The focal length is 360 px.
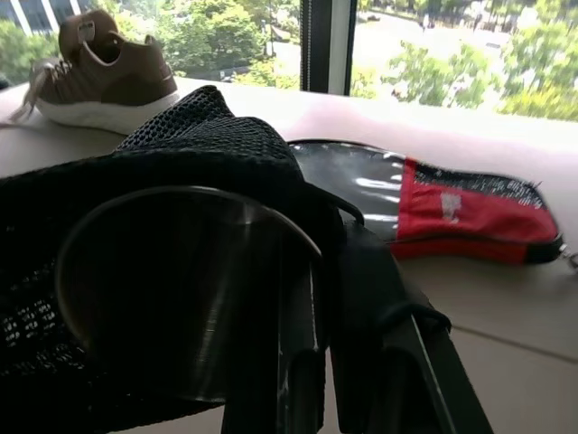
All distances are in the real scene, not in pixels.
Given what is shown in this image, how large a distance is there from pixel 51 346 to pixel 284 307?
0.234 ft

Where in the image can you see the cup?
[181, 288]

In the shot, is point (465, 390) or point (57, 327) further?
point (57, 327)

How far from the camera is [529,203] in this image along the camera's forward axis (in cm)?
30.6

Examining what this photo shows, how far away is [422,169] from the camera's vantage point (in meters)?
0.349

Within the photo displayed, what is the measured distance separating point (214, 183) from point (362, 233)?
0.034 meters

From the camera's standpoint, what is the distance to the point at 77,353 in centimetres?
9.6

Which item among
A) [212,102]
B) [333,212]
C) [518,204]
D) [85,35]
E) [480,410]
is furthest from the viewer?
[85,35]

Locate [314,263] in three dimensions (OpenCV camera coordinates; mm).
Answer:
(6, 8, 71)

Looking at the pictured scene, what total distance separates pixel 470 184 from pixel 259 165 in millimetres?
316

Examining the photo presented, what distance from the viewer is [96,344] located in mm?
96

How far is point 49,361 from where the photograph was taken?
9.7 centimetres

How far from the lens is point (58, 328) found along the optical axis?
92 millimetres

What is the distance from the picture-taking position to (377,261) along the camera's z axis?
0.070 m

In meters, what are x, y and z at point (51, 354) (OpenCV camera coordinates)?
(-0.061, 0.035, 0.096)

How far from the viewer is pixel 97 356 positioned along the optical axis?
0.096 metres

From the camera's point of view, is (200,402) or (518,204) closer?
(200,402)

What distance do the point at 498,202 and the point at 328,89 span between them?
67.8 centimetres
